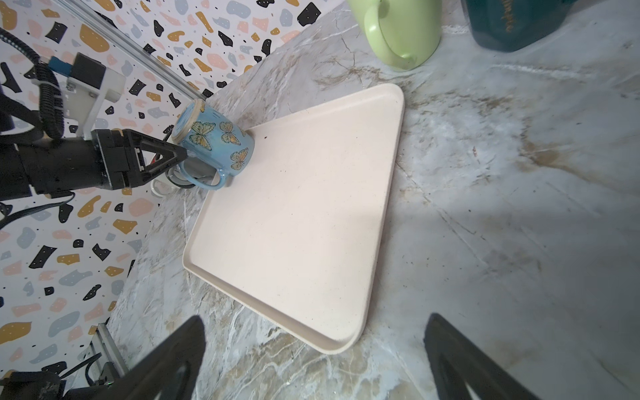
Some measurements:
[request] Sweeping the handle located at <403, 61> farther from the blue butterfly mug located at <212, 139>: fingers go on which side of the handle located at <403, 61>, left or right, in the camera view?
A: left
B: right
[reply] A
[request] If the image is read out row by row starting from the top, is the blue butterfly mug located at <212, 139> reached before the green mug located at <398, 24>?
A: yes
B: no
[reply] B
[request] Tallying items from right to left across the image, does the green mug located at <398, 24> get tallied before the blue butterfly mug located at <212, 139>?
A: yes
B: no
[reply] A
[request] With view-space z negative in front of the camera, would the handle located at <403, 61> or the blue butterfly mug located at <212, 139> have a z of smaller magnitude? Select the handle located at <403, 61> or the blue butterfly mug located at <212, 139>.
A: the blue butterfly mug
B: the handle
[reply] B
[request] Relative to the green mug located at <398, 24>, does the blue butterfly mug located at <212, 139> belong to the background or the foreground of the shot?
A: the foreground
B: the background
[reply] B
